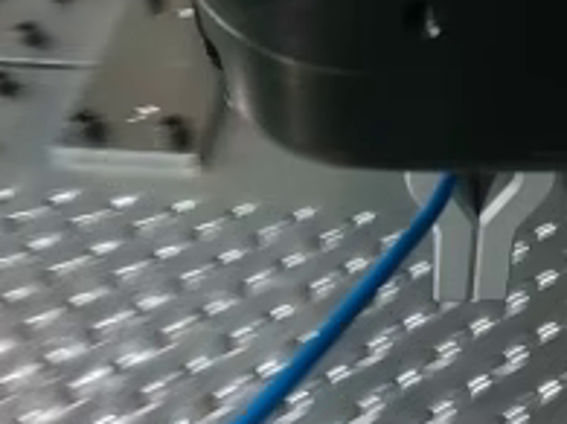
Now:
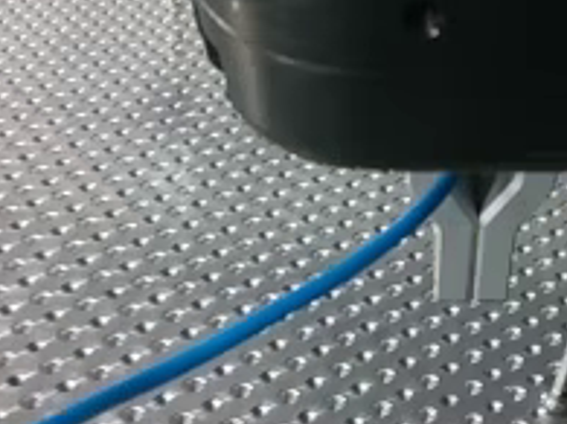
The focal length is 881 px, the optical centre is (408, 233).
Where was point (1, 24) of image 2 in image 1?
out of view
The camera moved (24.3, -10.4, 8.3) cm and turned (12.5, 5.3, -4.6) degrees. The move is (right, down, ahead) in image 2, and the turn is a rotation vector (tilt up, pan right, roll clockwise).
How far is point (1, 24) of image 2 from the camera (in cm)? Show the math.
Same point in image 1: out of view, so can't triangulate
Depth by eye ~ 61.6 cm
